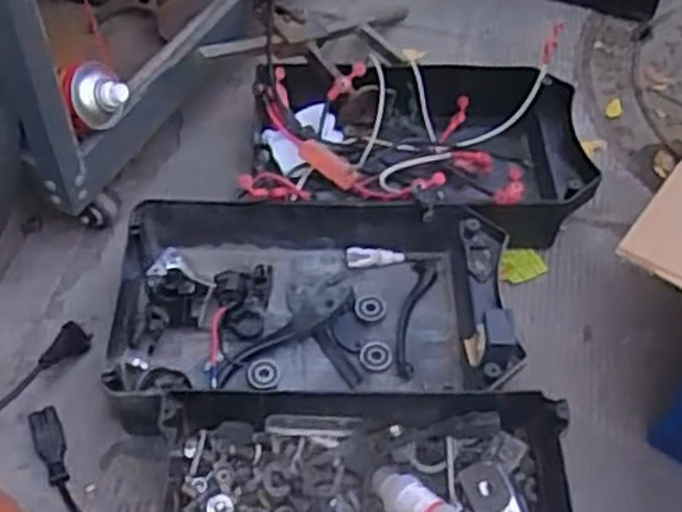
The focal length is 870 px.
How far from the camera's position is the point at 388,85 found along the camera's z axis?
996 mm

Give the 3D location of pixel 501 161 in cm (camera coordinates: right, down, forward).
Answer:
(18.8, -11.1, 100.9)

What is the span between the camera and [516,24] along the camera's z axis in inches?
45.53

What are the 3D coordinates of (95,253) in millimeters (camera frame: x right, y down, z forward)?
(-252, -3, 898)

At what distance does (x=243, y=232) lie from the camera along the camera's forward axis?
88.8cm

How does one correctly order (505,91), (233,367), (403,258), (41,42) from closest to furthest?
1. (41,42)
2. (233,367)
3. (403,258)
4. (505,91)

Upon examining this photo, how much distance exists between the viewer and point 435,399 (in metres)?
0.735

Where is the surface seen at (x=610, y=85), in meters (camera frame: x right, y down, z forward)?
(0.355, -0.224, 1.127)

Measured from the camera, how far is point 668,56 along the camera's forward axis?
3.856ft

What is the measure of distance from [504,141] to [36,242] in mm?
539

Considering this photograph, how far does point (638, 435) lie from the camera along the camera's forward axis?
2.643 feet

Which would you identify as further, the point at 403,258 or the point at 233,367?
the point at 403,258

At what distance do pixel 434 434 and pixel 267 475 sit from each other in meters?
0.147

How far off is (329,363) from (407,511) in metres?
0.185

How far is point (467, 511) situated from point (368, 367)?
0.555ft

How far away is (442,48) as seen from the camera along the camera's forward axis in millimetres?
1137

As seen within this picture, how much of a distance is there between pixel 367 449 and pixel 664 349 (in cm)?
35.8

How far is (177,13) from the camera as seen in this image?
1077 mm

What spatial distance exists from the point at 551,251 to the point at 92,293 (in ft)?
1.574

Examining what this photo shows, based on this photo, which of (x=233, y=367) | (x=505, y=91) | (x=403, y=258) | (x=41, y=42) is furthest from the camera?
(x=505, y=91)

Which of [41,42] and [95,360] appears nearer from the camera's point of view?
[41,42]

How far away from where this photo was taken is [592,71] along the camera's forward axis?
1136mm

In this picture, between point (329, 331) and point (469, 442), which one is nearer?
point (469, 442)
